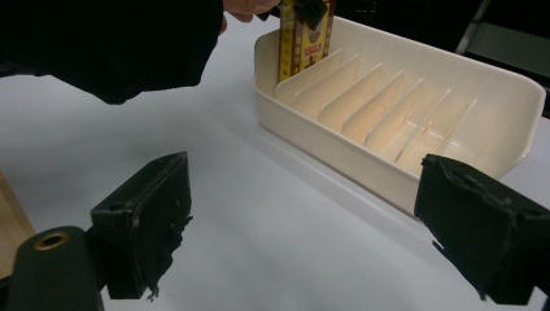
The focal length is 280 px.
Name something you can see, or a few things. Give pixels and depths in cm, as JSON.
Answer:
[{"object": "box", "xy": [298, 44], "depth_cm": 27.9}]

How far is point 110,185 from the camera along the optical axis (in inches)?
10.00

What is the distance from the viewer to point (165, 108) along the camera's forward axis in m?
0.34

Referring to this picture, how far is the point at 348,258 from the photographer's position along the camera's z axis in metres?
0.22

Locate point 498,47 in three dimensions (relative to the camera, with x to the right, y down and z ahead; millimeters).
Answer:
(1170, -564, 1460)

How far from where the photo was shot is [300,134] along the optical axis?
277 mm

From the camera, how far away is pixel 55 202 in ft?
0.78

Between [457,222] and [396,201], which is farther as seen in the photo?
[396,201]

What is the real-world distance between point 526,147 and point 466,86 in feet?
0.39

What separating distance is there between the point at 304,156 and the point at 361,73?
13.1cm

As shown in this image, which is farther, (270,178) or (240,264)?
(270,178)

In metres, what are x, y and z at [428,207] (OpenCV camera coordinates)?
(0.046, 0.016, 0.083)

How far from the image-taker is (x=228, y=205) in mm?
246

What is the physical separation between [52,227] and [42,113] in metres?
0.17

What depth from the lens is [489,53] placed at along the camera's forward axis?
1.50 metres

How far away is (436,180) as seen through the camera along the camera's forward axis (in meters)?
0.08

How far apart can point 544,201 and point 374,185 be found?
17.0 centimetres

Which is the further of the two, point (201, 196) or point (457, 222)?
point (201, 196)
